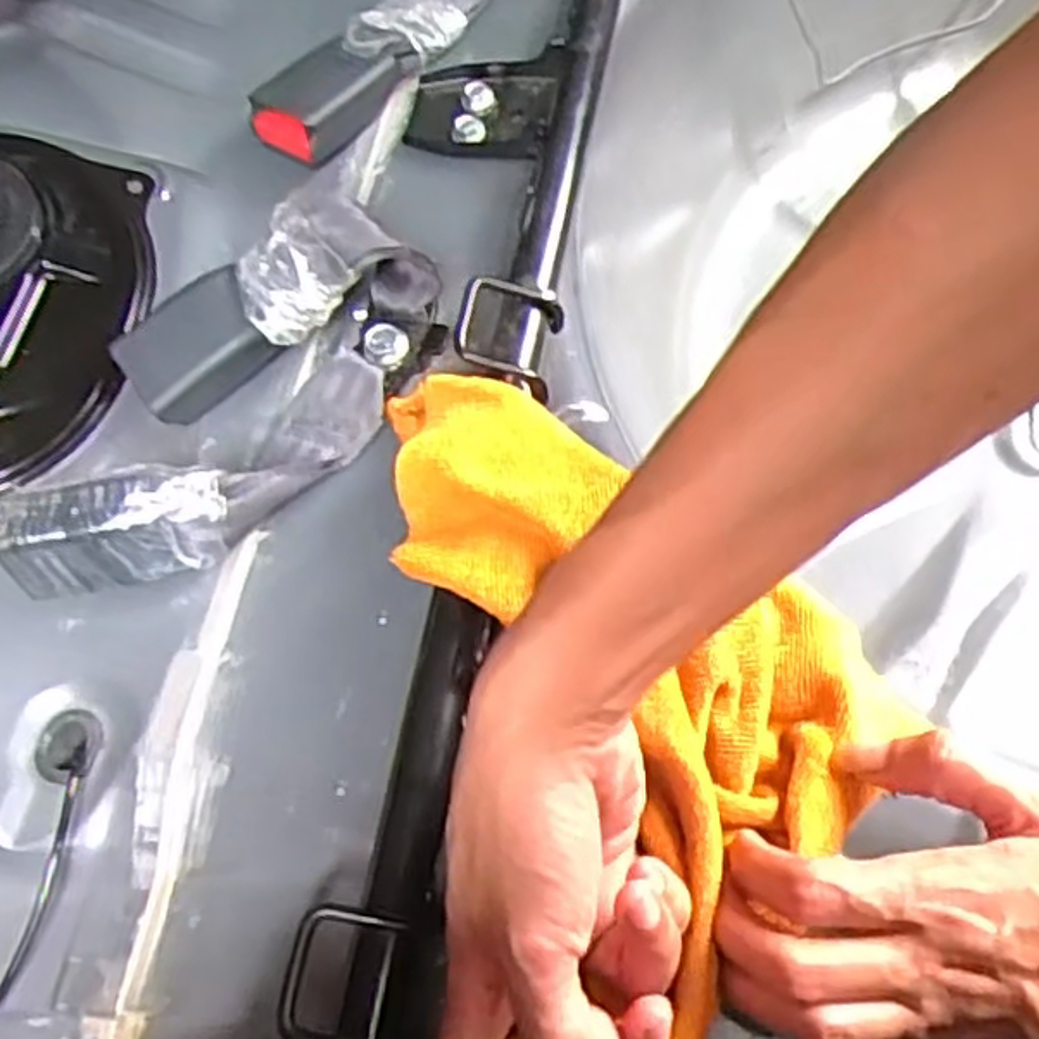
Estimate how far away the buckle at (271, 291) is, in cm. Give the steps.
Edges: (171, 424), (396, 240)
Actual span ≈ 14.0 cm
Apparent span = √((396 - 171)² + (424 - 240)²) = 291 px
Focal length ≈ 1050 px
Distance from the camera = focal length × actual span / apparent span = 1050 × 14.0 / 291 = 50.5 cm
